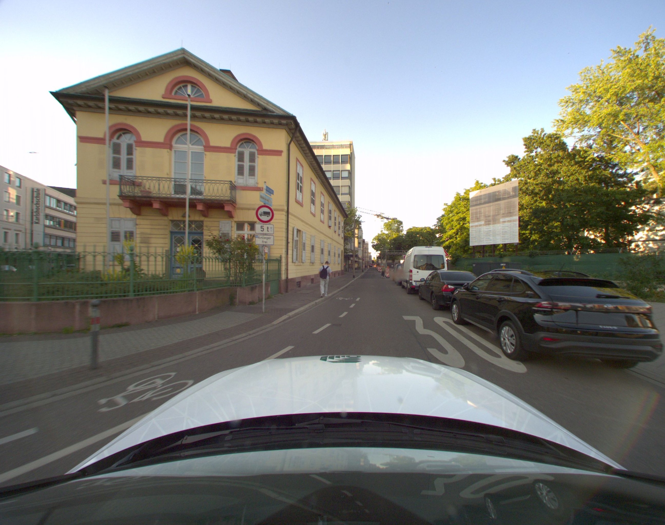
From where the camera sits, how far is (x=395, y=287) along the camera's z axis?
1696 cm

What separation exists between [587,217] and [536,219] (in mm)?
4793

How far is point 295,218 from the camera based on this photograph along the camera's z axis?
48.7 feet

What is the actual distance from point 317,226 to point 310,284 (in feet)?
16.8

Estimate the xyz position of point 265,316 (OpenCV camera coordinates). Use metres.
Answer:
(-2.11, 1.62, 7.35)

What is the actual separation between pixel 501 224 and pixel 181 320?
28237 mm

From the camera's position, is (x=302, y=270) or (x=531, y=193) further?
(x=531, y=193)

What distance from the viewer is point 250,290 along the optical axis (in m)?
9.42

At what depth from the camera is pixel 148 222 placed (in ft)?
39.2

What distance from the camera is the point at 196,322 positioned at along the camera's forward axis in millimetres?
6179

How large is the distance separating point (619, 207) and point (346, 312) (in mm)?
31028

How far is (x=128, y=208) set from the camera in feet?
38.7

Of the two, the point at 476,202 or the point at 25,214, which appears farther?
the point at 25,214

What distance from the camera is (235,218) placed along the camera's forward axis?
41.3 ft

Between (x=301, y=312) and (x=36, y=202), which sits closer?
(x=301, y=312)

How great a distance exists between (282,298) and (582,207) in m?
31.5

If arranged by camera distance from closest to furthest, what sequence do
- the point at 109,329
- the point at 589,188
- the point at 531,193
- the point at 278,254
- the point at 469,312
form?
the point at 109,329
the point at 469,312
the point at 278,254
the point at 589,188
the point at 531,193

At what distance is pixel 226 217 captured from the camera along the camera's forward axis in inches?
491

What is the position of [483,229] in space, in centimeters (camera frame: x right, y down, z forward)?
(1571, -337, 2668)

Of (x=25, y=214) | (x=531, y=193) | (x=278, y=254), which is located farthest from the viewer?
(x=25, y=214)

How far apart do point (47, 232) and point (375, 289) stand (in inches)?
2572

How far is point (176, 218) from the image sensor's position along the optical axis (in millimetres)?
12139

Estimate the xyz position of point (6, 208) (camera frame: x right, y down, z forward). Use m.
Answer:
(-50.17, -7.83, 37.80)
